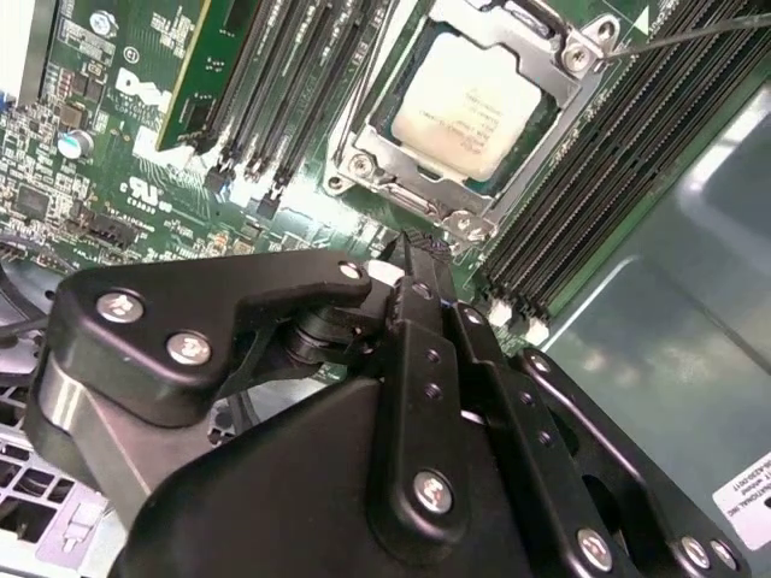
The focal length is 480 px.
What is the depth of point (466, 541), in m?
0.066
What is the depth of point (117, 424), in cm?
6.4
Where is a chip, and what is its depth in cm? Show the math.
Location: (466, 108)
Opposite edges: (431, 168), (501, 46)
Size in pixels = √((501 - 431)² + (168 - 46)²) = 141 px
True size ≈ 4.7 cm
Distance from the camera = focal length × true size / size in pixels = 480 × 4.7 / 141 = 16.0 cm
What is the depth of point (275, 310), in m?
0.093
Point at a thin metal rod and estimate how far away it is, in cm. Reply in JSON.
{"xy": [729, 24], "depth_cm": 15.9}
